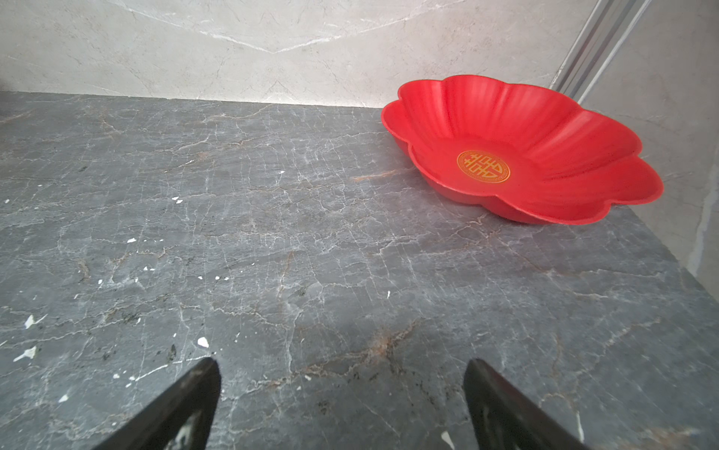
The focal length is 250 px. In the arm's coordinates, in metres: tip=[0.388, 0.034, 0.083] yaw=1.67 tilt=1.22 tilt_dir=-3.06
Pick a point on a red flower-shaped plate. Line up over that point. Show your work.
Red flower-shaped plate: at (506, 98)
Where the gripper would land: (337, 409)
Error right in the picture ~ 0.221 m
Error up in the picture ~ 0.312 m
Picture right, in the arm's axes = (cos(yaw), sin(yaw)) = (cos(1.67), sin(1.67)) = (-0.099, 0.995)
Picture up, in the arm's axes = (-sin(yaw), cos(yaw)) = (-0.995, -0.099)
Move = error right * picture right + error up * picture up = 0.221 * (-0.099, 0.995) + 0.312 * (-0.995, -0.099) = (-0.332, 0.189) m
Goal = tip + move = (0.388, 0.034) + (-0.332, 0.189) = (0.056, 0.223) m
Length of the move = sqrt((-0.332)**2 + 0.189**2) = 0.382 m
Lined up before moving (within 0.02 m)? 0.382 >= 0.02, so no
